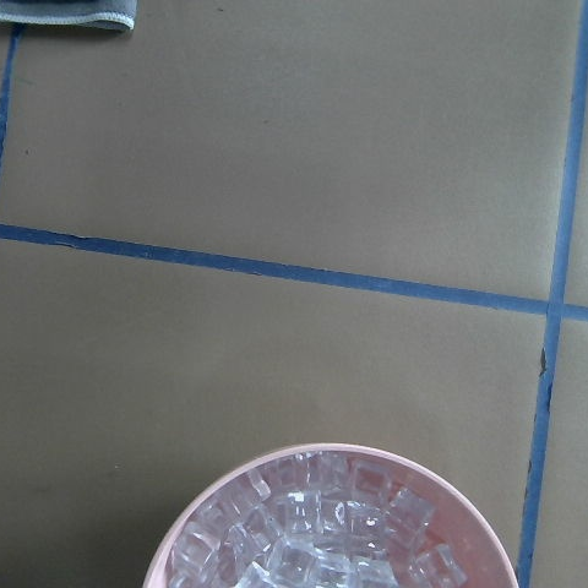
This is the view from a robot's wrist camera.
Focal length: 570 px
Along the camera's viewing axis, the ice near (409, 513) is 13.3 inches out.
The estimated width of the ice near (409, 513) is 1.0 inches.
